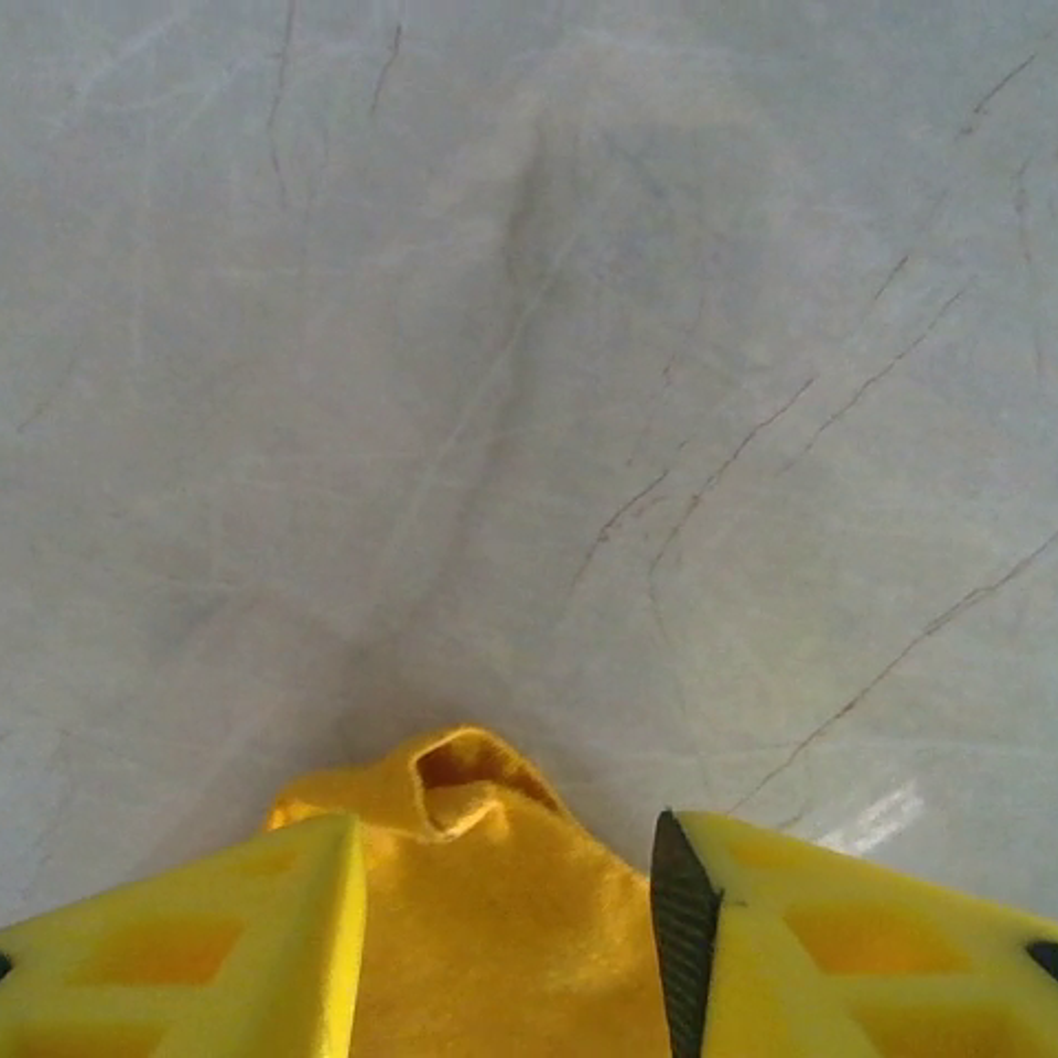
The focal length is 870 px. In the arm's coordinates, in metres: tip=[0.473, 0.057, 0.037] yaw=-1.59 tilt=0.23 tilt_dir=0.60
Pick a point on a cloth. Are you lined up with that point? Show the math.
Cloth: at (508, 946)
Spot straight below the gripper: (526, 767)
Error right in the image ≈ -0.003 m
Error up in the image ≈ -0.028 m
Image right, in the arm's axes = (cos(yaw), sin(yaw)) = (cos(-1.59), sin(-1.59)) = (-0.019, -1.000)
Image up, in the arm's axes = (-sin(yaw), cos(yaw)) = (1.000, -0.019)
Move = error right * image right + error up * image up = -0.003 * (-0.019, -1.000) + (-0.028) * (1.000, -0.019) = (-0.028, 0.004) m
New position = tip + move = (0.473, 0.057) + (-0.028, 0.004) = (0.445, 0.061) m
Length of the move = sqrt((-0.028)^2 + 0.004^2) = 0.028 m
Lined up (within 0.02 m)? 0.028 >= 0.02, so no
